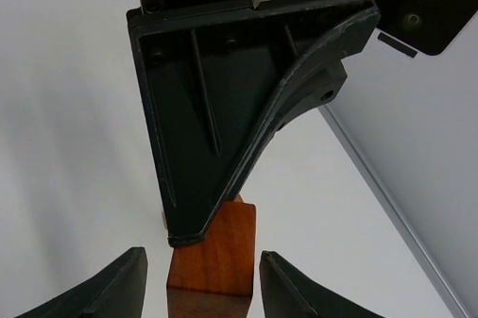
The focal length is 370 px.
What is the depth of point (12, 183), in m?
0.417
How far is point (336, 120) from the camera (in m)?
0.705
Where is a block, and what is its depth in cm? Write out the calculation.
Position in the image: (212, 274)
Edge pixels: (170, 264), (253, 270)
Apparent size = sqrt((253 - 170)^2 + (270 - 264)^2) = 83 px
Real size ≈ 2.9 cm
Depth = focal length * real size / apparent size = 370 * 2.9 / 83 = 12.9 cm
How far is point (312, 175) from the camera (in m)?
0.588
